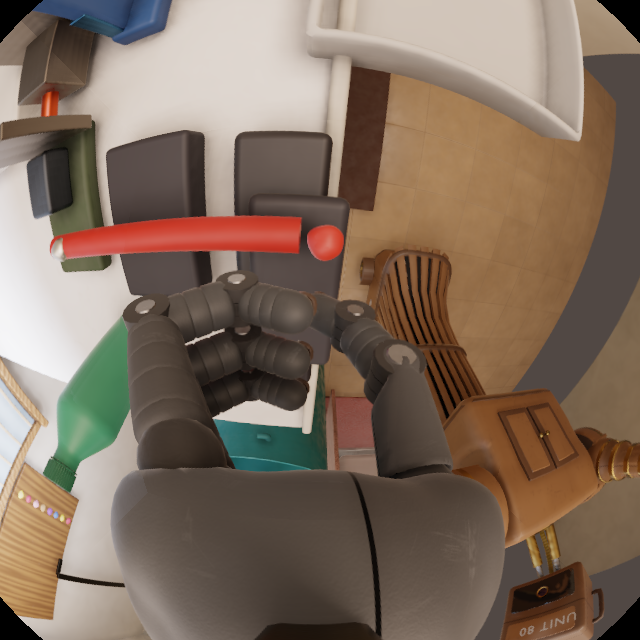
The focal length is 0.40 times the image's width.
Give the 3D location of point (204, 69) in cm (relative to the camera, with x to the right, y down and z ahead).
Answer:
(-13.1, -28.4, 16.6)

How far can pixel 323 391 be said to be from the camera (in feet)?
4.470

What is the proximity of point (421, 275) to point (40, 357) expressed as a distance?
145.7 cm

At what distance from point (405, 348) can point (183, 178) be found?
0.256 metres

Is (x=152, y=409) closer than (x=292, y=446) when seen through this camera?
Yes

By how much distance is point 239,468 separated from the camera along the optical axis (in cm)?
123.9

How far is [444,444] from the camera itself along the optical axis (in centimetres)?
6.3

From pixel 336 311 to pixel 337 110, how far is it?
227 millimetres

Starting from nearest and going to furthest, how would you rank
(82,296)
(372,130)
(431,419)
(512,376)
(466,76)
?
(431,419) → (466,76) → (82,296) → (372,130) → (512,376)

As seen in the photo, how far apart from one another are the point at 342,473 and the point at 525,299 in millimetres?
2069

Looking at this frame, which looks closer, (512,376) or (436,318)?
(436,318)

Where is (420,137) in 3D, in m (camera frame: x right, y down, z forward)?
(0.476, -0.864, 0.927)

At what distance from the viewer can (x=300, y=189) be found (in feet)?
0.693

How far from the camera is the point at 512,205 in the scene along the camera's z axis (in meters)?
1.077

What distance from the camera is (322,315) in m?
0.120

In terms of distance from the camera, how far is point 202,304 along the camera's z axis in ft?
0.251

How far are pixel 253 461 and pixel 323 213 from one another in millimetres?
1510

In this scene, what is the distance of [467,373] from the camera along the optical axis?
749 mm

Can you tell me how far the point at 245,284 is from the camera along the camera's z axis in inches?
3.36

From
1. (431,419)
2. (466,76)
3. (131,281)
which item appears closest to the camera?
(431,419)

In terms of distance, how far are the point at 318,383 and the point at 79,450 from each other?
3.933ft

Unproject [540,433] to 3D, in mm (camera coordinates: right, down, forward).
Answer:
(442, 228, 339)

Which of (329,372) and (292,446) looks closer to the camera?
(292,446)
